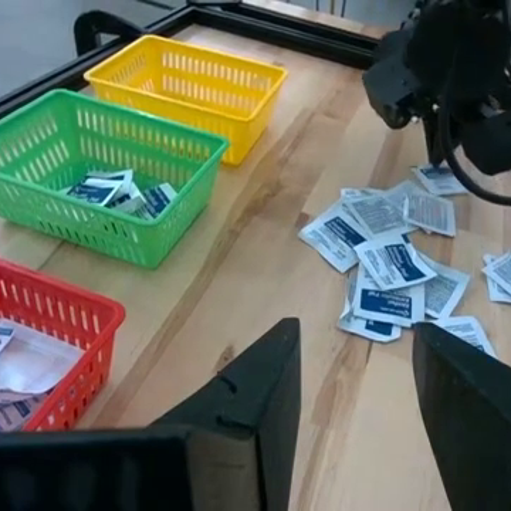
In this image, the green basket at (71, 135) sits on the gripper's left.
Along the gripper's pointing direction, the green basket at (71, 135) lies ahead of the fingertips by 0.29 m.
